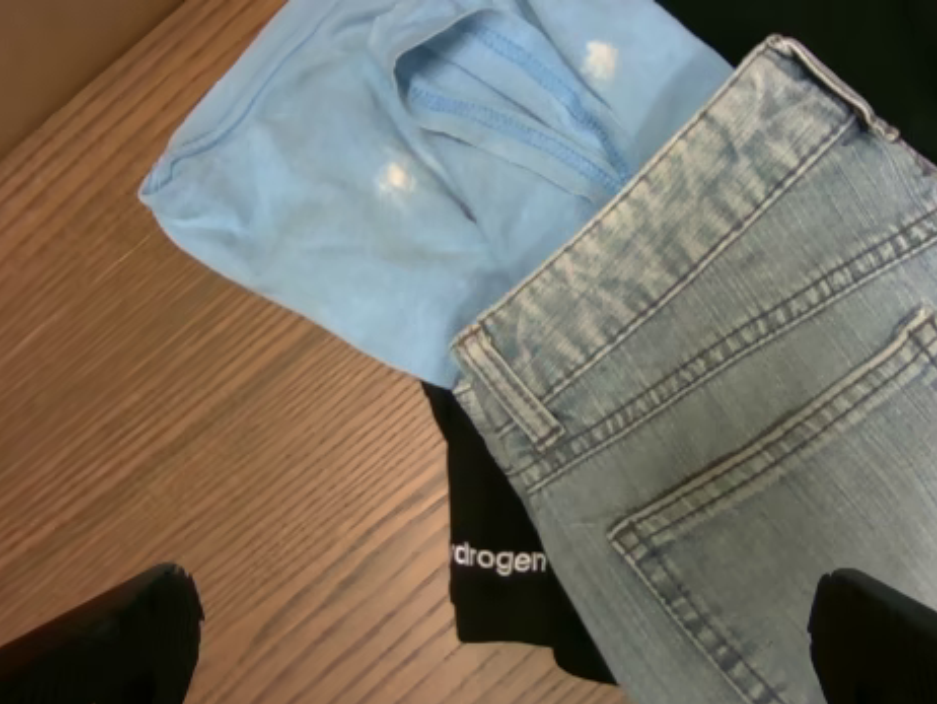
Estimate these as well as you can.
The approach depth from the fingertips to the black garment at (x=512, y=601) is about 125 mm.
Relative to the gripper, the welt pocket is on the right.
To be in line with the black garment at (x=512, y=601), the fingertips should slide 3 mm to the right.
The approach-axis offset between the TCP and the welt pocket is 111 mm.
